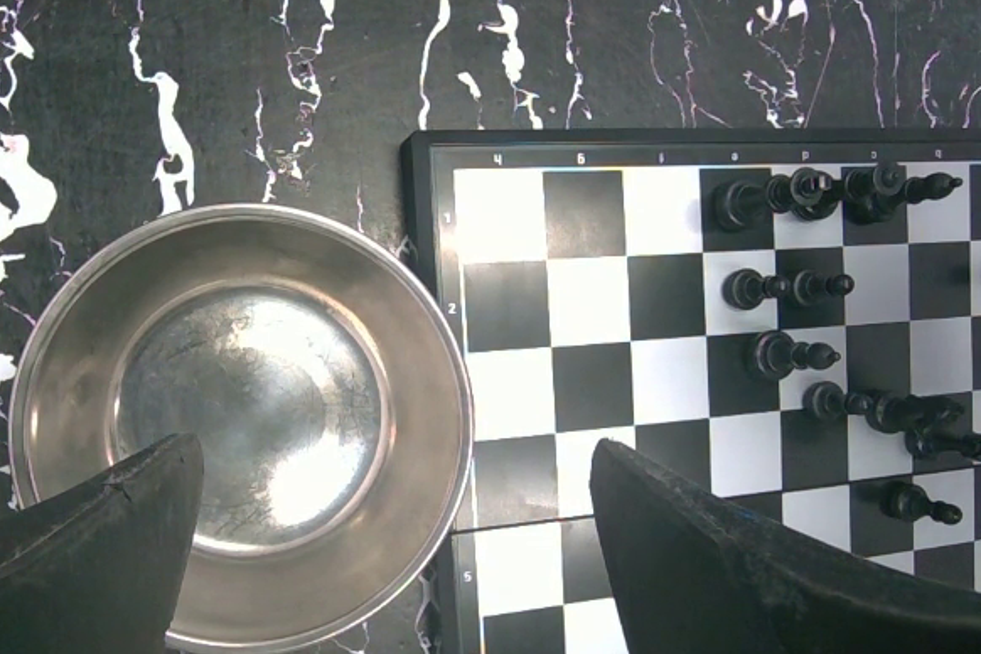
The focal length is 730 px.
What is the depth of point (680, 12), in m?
0.288
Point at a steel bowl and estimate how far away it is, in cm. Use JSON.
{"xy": [241, 331], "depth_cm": 25.5}
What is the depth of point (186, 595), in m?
0.236
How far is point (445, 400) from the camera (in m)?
0.242
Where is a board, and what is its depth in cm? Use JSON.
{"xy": [573, 258], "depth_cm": 26.6}
